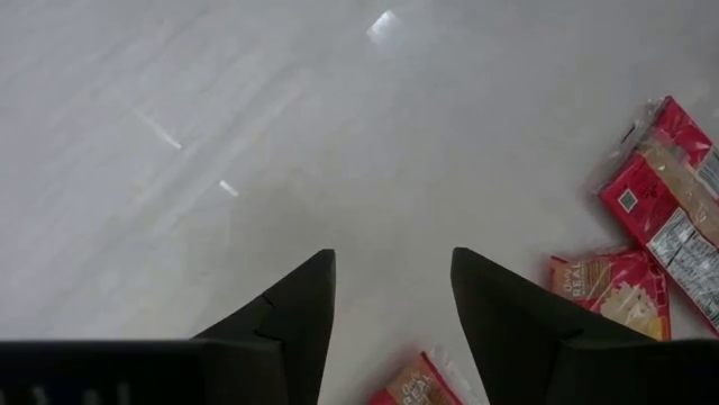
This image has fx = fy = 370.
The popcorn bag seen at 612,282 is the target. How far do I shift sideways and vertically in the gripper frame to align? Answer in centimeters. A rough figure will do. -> Go 16 centimeters to the right and 8 centimeters down.
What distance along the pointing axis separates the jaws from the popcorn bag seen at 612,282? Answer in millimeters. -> Something like 118 millimeters.
